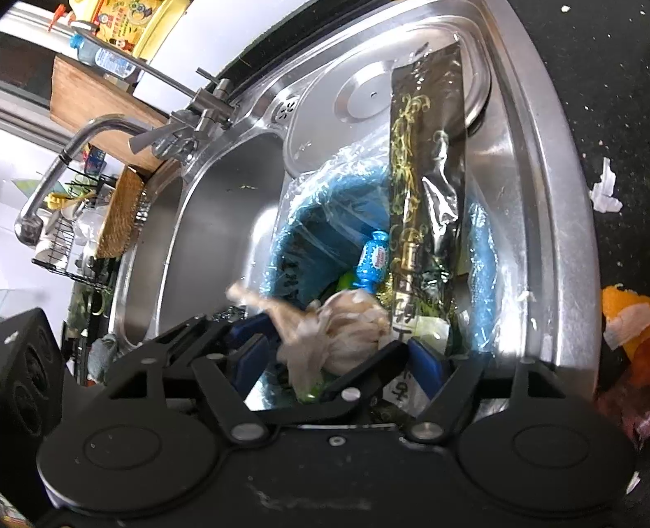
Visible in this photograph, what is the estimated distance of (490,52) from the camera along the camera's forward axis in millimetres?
153

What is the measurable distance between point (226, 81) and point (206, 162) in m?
0.137

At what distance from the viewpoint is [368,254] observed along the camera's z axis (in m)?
0.253

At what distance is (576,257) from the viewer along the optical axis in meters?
0.093

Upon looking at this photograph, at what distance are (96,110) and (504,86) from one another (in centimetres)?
75.0

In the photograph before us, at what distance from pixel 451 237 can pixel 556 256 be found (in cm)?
5.3

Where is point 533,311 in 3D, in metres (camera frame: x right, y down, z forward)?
(0.091, 0.020, 0.110)

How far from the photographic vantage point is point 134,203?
68.3 cm

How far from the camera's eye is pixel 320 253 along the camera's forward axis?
0.255m

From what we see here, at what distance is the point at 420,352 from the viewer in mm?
108

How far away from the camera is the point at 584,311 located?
0.086 metres

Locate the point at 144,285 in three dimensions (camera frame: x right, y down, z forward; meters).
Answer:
(-0.484, 0.055, 0.716)

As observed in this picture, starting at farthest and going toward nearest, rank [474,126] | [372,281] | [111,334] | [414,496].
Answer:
[111,334] → [372,281] → [474,126] → [414,496]

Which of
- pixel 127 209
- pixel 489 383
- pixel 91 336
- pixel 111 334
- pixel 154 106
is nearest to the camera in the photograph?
pixel 489 383

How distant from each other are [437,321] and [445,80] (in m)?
0.126

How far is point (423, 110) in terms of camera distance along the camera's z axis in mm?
140

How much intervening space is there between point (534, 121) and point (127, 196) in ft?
2.717

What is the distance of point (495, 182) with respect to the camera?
0.144 metres

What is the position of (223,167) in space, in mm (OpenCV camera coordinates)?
(-161, -151, 447)

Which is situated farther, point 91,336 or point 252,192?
point 91,336

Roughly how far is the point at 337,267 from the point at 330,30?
0.293 m

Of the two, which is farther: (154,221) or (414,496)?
(154,221)

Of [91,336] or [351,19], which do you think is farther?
[91,336]
